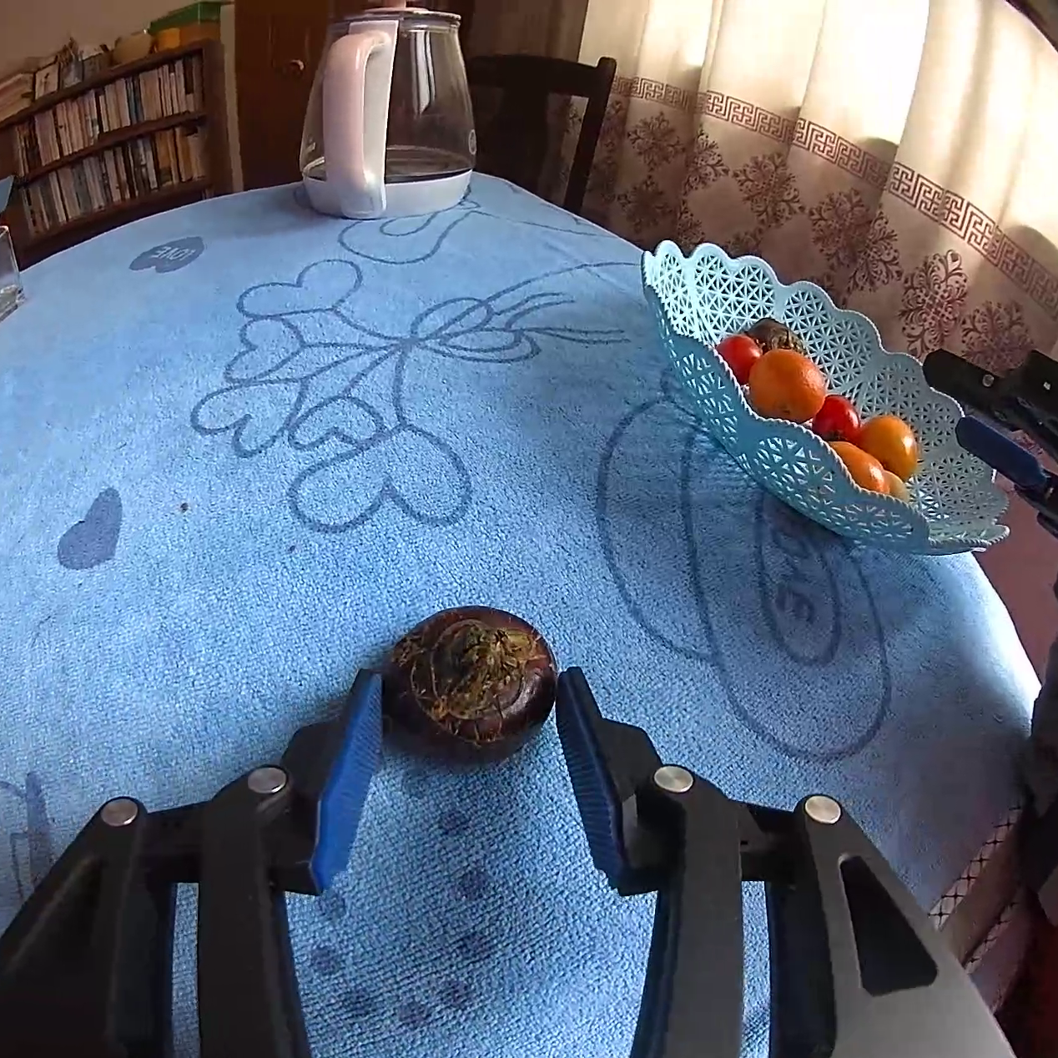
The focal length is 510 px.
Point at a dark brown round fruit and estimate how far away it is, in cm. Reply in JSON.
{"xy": [467, 683], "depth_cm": 11.5}
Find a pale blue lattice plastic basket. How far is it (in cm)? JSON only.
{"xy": [708, 295], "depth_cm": 23.9}
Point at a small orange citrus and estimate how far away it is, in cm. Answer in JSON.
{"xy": [866, 472], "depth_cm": 15.9}
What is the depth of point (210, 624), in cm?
13.7
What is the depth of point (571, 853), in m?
0.11
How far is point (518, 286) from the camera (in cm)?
27.2
